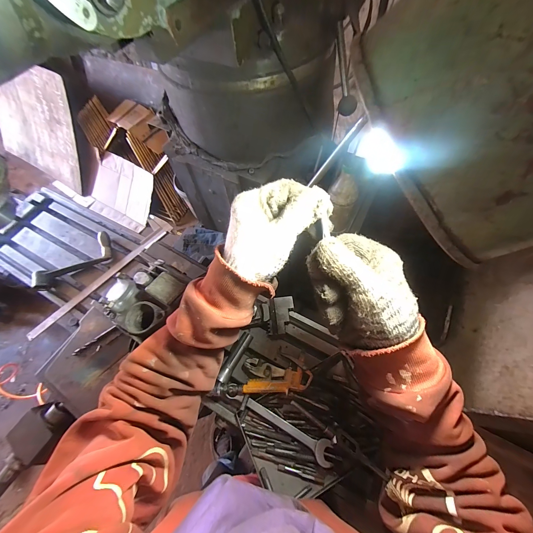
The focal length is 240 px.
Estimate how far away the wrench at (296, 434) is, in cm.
41.7
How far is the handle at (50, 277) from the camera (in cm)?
60.3
